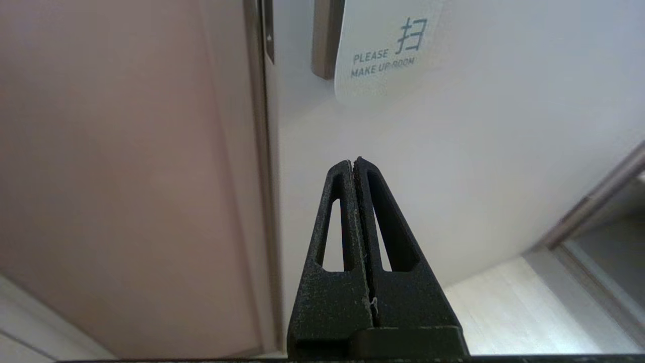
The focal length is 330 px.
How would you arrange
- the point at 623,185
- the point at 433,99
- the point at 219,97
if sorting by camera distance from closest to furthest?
the point at 219,97
the point at 433,99
the point at 623,185

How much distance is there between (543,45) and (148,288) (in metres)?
0.68

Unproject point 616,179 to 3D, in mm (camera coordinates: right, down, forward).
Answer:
(786, -21, 865)

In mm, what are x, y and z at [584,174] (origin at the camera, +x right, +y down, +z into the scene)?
(640, -31, 788)

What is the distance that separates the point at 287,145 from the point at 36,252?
0.35m

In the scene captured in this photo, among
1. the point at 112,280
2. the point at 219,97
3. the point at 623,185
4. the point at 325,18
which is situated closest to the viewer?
the point at 325,18

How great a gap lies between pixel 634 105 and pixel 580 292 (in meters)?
0.69

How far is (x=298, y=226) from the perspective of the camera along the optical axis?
484mm

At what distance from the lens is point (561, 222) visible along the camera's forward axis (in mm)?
1004

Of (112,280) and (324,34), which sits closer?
(324,34)

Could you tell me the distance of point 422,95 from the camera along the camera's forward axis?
39.3 cm

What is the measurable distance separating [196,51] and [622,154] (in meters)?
0.98

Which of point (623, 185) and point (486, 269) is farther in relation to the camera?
point (486, 269)

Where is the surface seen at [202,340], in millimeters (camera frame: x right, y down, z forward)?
(-275, 352, 752)

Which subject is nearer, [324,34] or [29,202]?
[324,34]

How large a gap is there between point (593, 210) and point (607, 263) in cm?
24.3

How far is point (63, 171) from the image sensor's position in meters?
0.34

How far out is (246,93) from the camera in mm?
335

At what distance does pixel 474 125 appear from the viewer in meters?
0.47

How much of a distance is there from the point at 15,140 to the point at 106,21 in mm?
149

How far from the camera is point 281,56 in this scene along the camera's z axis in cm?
29.9

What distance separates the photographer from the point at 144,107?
0.33 m

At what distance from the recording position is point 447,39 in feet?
1.14
